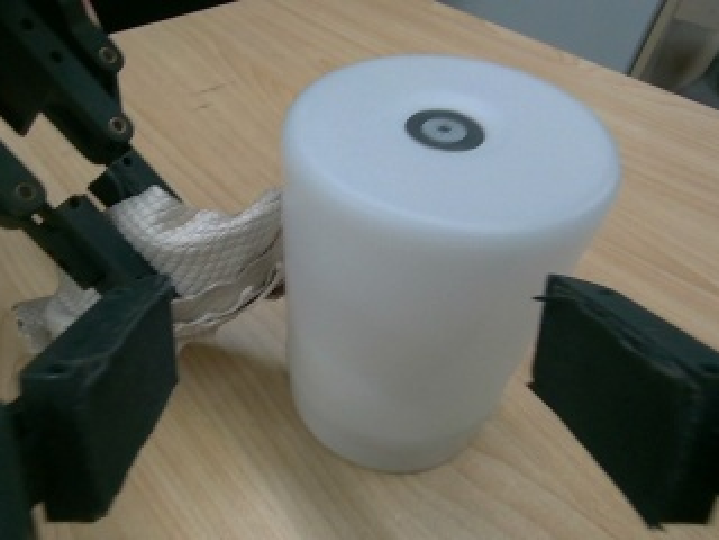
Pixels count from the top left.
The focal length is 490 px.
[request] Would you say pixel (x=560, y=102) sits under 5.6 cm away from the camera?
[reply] no
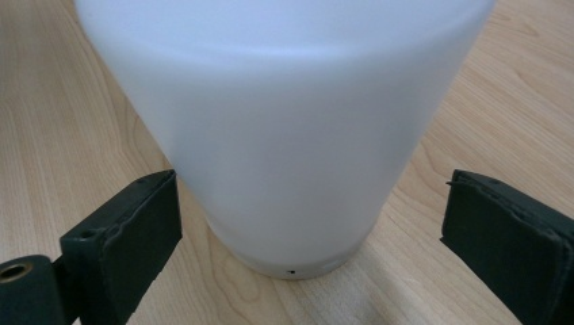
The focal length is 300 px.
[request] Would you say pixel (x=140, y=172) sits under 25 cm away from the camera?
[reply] yes
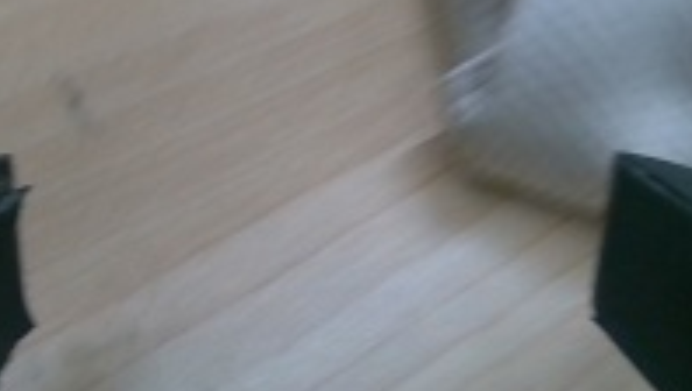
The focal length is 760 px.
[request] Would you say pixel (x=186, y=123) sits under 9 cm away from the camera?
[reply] no
